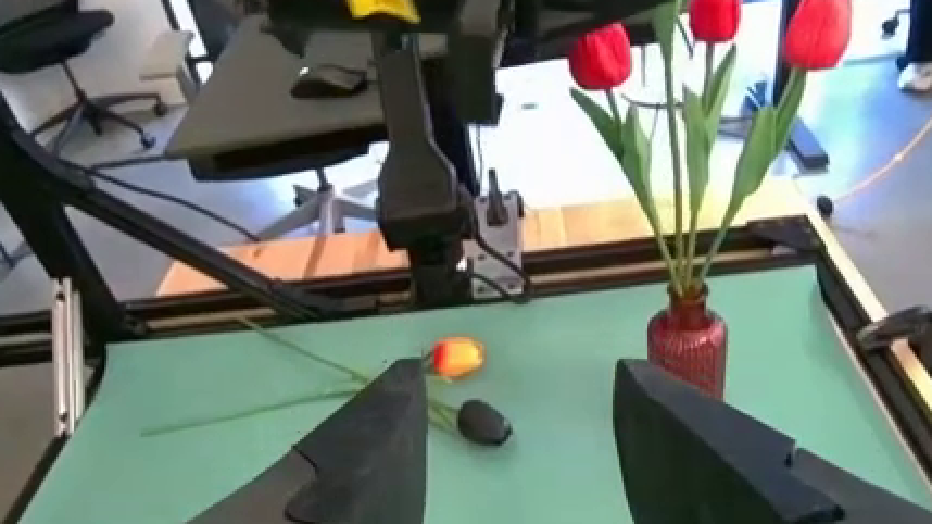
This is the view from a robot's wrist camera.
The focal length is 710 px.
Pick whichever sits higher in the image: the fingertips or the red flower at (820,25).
the red flower at (820,25)

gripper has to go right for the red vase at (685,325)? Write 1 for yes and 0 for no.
1

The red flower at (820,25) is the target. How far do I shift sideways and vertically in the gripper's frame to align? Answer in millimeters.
177 mm right / 45 mm up

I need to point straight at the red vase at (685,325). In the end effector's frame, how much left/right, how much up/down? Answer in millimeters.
147 mm right / 167 mm down

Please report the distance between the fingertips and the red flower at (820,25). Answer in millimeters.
354 mm

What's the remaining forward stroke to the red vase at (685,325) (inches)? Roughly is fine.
15 in

